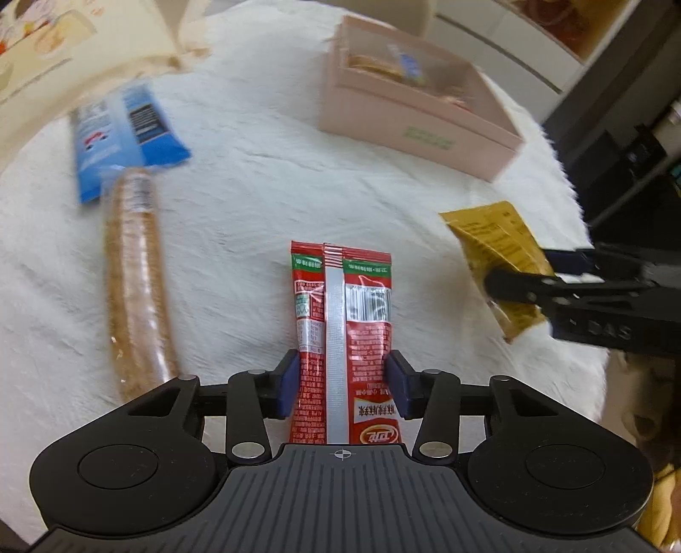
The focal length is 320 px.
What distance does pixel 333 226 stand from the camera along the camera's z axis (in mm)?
226

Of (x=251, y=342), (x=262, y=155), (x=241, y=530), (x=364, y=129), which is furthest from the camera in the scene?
(x=364, y=129)

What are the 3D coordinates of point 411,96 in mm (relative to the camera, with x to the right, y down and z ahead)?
(60, -159, 237)

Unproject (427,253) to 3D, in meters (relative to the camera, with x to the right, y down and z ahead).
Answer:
(0.067, -0.022, 0.241)

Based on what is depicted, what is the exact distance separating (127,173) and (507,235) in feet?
0.833

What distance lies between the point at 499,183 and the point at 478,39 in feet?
3.641

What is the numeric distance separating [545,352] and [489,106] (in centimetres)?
29.1

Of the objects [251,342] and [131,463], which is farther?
[251,342]

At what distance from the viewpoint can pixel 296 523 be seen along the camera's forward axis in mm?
42

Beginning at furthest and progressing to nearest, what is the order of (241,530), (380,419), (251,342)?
(251,342), (380,419), (241,530)

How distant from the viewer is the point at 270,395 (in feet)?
0.301

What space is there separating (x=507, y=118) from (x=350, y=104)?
188 millimetres

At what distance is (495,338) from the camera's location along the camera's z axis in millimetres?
224

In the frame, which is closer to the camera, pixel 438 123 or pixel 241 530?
pixel 241 530

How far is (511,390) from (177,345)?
16.1 cm

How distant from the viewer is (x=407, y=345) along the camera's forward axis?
0.200 meters

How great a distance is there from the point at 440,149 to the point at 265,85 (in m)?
0.194

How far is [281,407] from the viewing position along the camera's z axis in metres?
0.093

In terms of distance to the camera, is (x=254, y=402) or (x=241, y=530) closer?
(x=241, y=530)

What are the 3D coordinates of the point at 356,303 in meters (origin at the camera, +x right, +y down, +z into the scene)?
(0.007, 0.010, 0.148)

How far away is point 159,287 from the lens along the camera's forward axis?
0.488 feet

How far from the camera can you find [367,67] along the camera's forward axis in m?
0.331

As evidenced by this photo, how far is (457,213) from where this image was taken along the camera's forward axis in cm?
19.5
